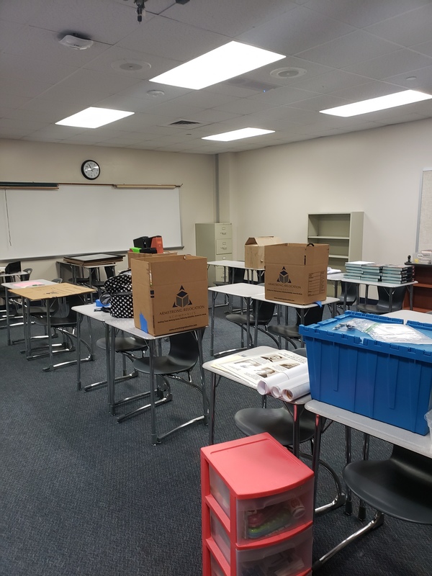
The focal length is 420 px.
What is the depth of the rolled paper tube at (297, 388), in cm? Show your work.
Endpoints: (281, 395), (309, 382)
True size ~ 12.2 cm
Size in pixels = sqrt((309 - 281)**2 + (395 - 382)**2) = 31 px
Distance = focal length * true size / size in pixels = 420 * 12.2 / 31 = 165.3 cm
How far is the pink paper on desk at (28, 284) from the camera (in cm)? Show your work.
Endpoints: (13, 286), (42, 283)
True size ~ 34.3 cm
Size in pixels = sqrt((42 - 13)**2 + (286 - 283)**2) = 29 px
Distance = focal length * true size / size in pixels = 420 * 34.3 / 29 = 496.8 cm
